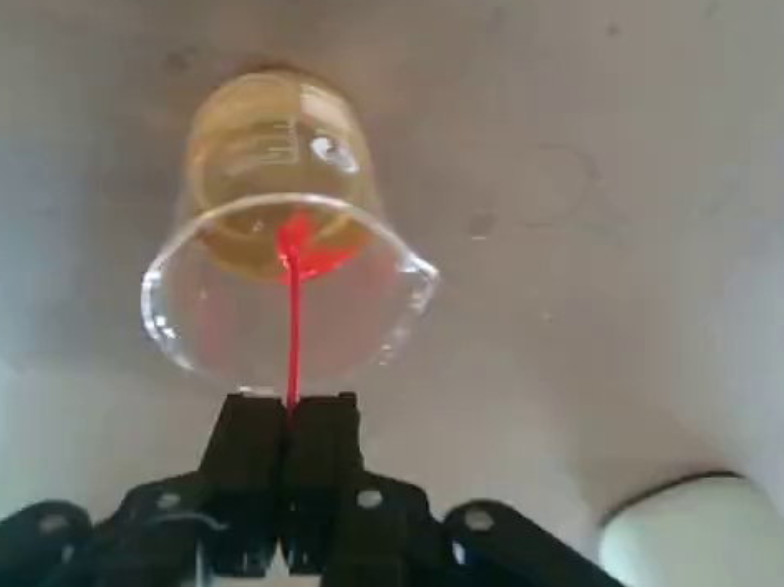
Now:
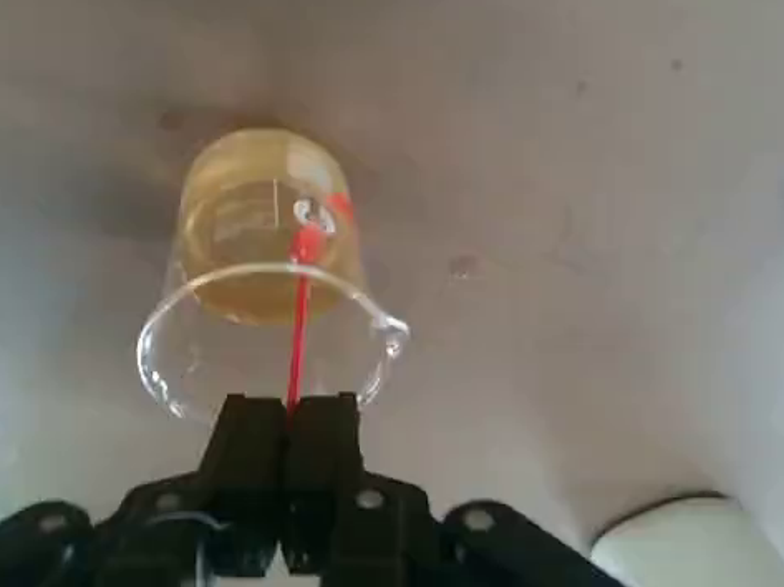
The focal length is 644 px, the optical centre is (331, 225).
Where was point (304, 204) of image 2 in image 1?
[322, 141]
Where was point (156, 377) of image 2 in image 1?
[162, 322]
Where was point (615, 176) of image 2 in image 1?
[637, 130]
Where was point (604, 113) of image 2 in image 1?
[627, 61]
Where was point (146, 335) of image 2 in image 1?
[154, 271]
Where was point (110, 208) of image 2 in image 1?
[111, 159]
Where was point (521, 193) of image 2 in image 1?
[540, 147]
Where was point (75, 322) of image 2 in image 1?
[73, 285]
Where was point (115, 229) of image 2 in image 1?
[116, 183]
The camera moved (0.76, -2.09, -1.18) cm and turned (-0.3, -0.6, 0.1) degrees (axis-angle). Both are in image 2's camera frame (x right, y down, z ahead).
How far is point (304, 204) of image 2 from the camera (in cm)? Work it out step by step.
Match in image 1: (322, 141)
Lens distortion: small
With the camera's turn undone = (322, 141) rotated by (0.3, 0.6, -0.1) degrees = (329, 138)
Shift in y = 138 - 204 = -66 px
Pixels from centre = 138 - 225 = -87 px
Depth = (focal length · move down - pixels from centre · move ahead) / shift = (644 · (-2.09) - (-87) · (-1.18)) / (-66) = (-1345.96 - 102.66) / (-66) = -1448.62 / (-66) = 21.9 cm
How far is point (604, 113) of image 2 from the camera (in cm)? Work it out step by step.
Match in image 1: (627, 61)
Lens distortion: small
With the camera's turn undone = (627, 61) rotated by (0.3, 0.6, -0.1) degrees = (635, 56)
Shift in y = 56 - 113 = -57 px
Pixels from centre = 56 - 225 = -169 px
Depth = (focal length · move down - pixels from centre · move ahead) / shift = (644 · (-2.09) - (-169) · (-1.18)) / (-57) = (-1345.96 - 199.42) / (-57) = -1545.38 / (-57) = 27.1 cm
